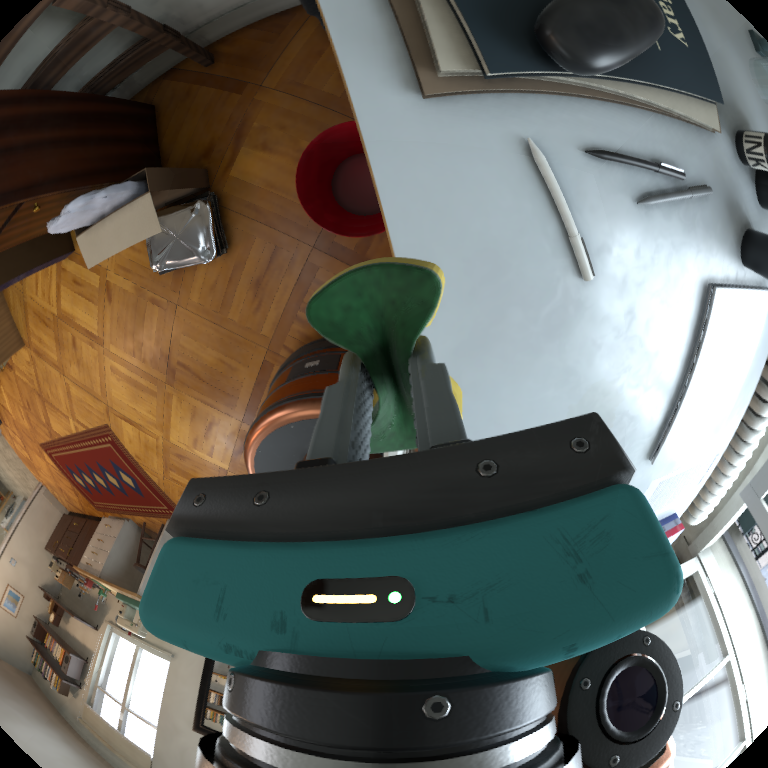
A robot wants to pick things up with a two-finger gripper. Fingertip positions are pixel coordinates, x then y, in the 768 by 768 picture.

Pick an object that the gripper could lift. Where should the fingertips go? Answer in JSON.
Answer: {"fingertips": [[637, 148], [638, 178]]}

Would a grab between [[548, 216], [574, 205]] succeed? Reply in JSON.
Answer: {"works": true}

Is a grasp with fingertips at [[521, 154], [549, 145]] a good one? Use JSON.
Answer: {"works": false, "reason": "off_balance"}

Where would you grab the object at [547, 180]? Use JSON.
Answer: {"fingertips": [[549, 218], [574, 205]]}

